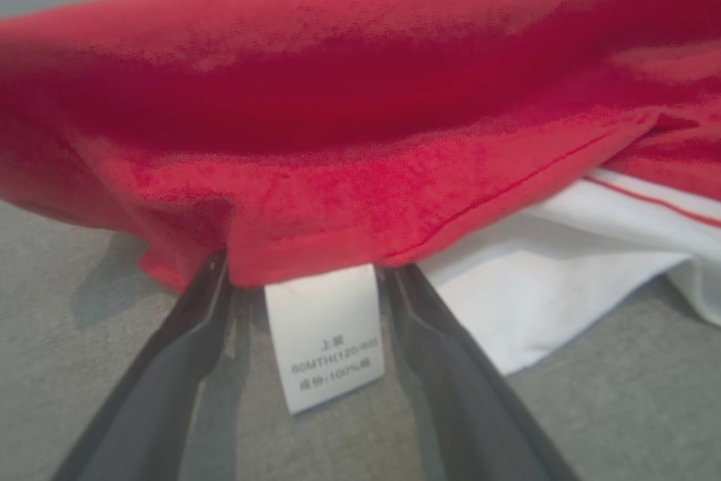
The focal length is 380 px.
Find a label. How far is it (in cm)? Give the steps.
Location: (326, 336)
Edge pixels: (274, 351), (381, 328)
Apparent size = √((381 - 274)² + (351 - 328)²) = 109 px
Actual size ≈ 2.5 cm
Distance = focal length · actual size / apparent size = 380 · 2.5 / 109 = 8.7 cm
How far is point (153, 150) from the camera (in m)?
0.090
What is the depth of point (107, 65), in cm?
7.4
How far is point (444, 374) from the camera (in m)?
0.069
